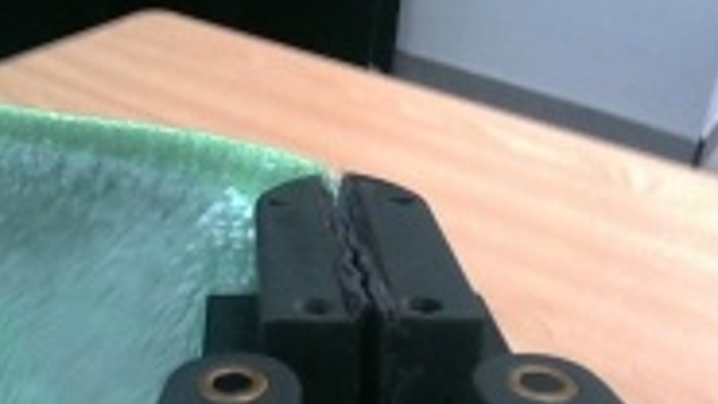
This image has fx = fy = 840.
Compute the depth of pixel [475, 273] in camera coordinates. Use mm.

455 millimeters

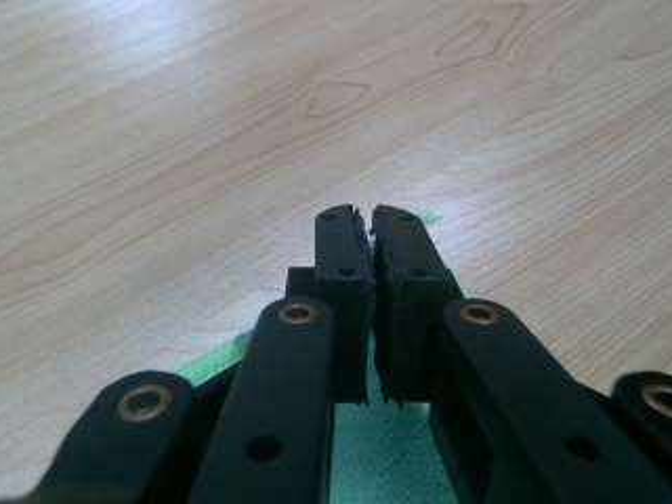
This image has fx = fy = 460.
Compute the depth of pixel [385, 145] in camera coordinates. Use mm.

179 millimeters

